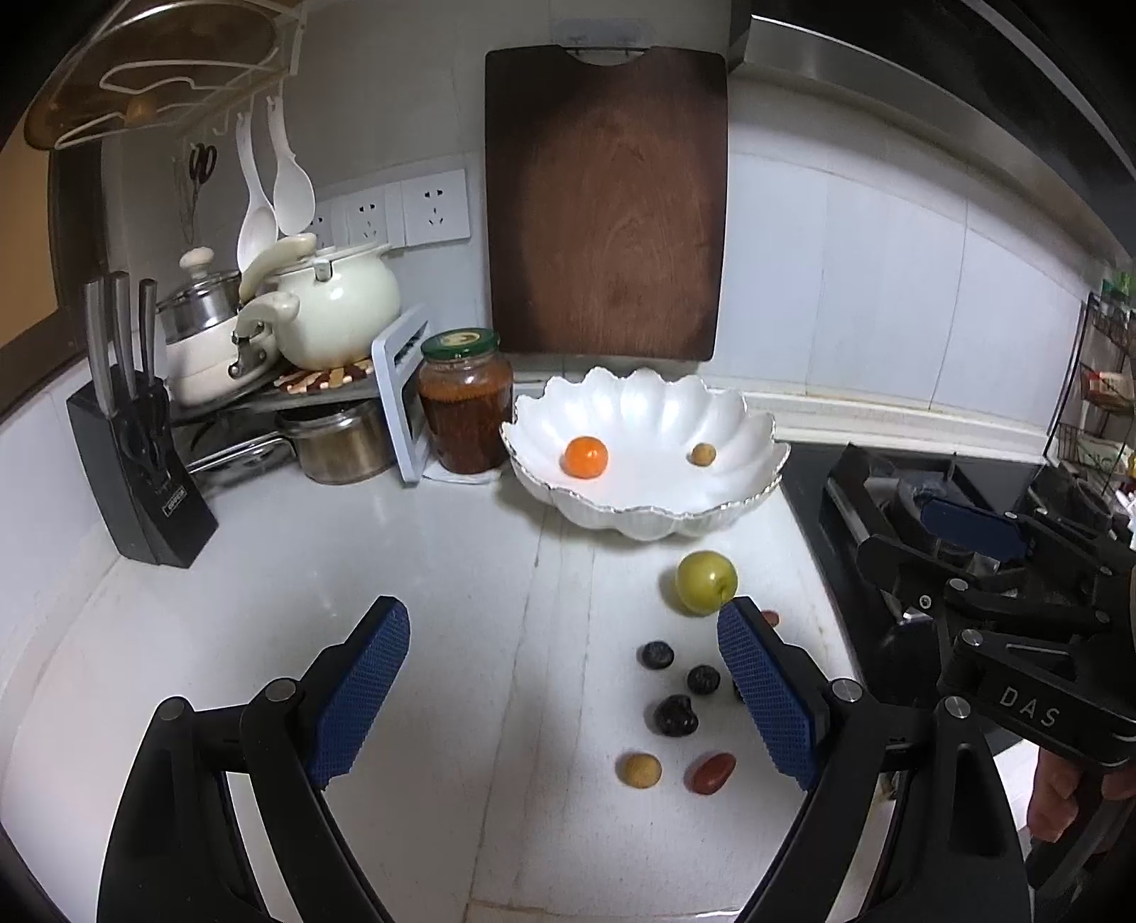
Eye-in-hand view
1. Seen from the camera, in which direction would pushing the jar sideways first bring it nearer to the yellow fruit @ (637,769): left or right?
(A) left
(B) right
B
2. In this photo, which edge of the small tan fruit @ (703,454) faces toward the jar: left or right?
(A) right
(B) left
B
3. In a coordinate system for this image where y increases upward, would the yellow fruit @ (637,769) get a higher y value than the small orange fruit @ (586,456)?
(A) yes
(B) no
B
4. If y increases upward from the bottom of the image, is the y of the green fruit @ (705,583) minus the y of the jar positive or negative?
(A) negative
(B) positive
A
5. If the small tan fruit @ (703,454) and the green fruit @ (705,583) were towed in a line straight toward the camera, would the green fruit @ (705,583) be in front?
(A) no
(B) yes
B
